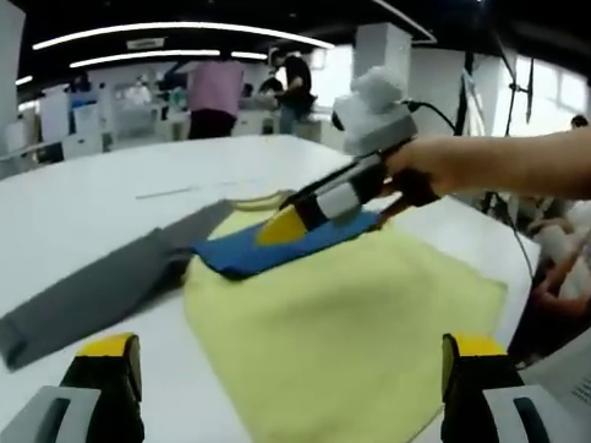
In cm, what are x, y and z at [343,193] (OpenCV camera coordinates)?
(4.3, -2.5, 23.2)

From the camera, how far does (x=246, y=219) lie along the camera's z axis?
0.402 meters

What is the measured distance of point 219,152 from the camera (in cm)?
82.1

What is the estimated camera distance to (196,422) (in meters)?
0.130

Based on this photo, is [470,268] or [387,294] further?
[470,268]

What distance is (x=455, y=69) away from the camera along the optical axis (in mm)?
3409

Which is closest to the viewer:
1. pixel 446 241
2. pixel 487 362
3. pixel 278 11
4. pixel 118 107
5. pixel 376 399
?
pixel 487 362

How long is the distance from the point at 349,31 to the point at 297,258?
18.591 ft

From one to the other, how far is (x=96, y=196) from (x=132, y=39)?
21.101 ft

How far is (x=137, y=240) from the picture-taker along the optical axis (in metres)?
0.320

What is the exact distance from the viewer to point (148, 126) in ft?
6.300

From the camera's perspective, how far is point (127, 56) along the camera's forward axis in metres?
4.289

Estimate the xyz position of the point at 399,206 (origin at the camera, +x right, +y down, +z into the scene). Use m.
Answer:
(0.117, -0.018, 0.276)

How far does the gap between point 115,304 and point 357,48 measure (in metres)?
5.237

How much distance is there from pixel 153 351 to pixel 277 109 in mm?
2578

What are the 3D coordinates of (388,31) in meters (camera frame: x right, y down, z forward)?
(1.613, -3.272, 3.370)

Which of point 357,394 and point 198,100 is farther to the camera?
point 198,100

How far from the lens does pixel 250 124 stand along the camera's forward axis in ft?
8.220

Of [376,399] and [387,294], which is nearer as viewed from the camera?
[376,399]

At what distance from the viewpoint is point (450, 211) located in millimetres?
548

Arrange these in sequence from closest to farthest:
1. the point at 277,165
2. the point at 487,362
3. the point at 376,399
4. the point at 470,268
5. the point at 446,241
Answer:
the point at 487,362 → the point at 376,399 → the point at 470,268 → the point at 446,241 → the point at 277,165

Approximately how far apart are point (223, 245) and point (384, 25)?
4.889m

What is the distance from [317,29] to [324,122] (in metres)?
3.190
